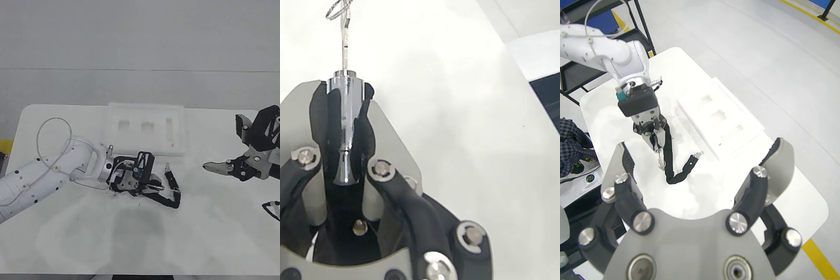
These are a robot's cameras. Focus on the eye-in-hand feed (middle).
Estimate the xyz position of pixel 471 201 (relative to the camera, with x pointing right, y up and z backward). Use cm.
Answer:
(4.9, -6.0, -28.2)

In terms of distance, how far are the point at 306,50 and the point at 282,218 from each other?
0.27 meters

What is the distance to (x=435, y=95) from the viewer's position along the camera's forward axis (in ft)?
1.01

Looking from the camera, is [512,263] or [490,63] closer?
[512,263]

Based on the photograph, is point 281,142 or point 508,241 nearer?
point 281,142

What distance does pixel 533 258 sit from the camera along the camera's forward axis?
0.925 ft

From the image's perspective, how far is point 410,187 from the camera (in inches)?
3.40

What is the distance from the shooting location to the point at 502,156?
1.004ft

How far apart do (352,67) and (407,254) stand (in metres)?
0.26

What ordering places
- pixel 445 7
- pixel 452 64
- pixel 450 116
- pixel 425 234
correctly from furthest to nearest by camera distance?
pixel 445 7 → pixel 452 64 → pixel 450 116 → pixel 425 234

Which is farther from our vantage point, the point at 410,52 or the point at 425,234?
the point at 410,52

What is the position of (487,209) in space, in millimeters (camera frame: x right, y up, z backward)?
(63, -68, -283)

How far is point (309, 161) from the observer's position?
0.08 metres

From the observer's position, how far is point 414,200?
0.08 metres

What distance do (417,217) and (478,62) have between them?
29.8cm

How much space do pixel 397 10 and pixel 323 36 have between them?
0.371ft

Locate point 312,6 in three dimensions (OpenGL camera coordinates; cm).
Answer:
(-14.3, 18.7, -30.5)

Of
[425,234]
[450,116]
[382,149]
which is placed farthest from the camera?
[450,116]

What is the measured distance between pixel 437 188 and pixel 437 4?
255mm

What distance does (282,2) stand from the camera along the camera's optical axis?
29.4 centimetres

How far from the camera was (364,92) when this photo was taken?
11.7 cm

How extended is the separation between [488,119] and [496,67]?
75 millimetres

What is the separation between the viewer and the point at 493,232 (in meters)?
0.28
